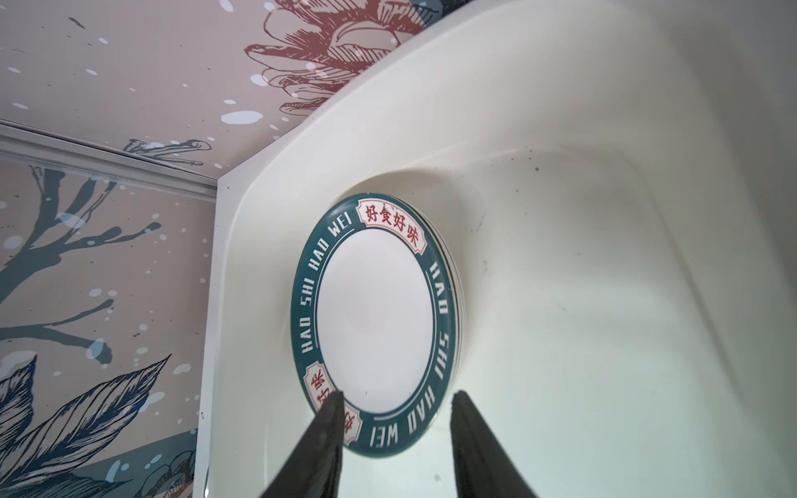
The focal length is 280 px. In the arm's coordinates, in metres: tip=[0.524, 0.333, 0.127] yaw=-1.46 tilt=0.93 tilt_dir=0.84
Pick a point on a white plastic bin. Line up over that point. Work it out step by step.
White plastic bin: pixel (604, 302)
Where the gripper would land: (508, 356)
Offset right in the image ≈ 0.051 m
Offset up in the image ≈ 0.031 m
Image right, in the arm's axes = (cos(yaw), sin(yaw)) = (cos(-1.46), sin(-1.46)) = (0.111, -0.994)
Image up, in the arm's axes = (-sin(yaw), cos(yaw)) = (0.994, 0.111)
Move = offset right × image right + offset up × image up = 0.051 × (0.111, -0.994) + 0.031 × (0.994, 0.111) = (0.036, -0.047) m
Goal = tip + move = (0.524, 0.333) + (0.036, -0.047) = (0.560, 0.286) m
Length of the move = √(0.036² + (-0.047)²) = 0.059 m
Already lined up (within 0.02 m)? 0.059 ≥ 0.02, so no
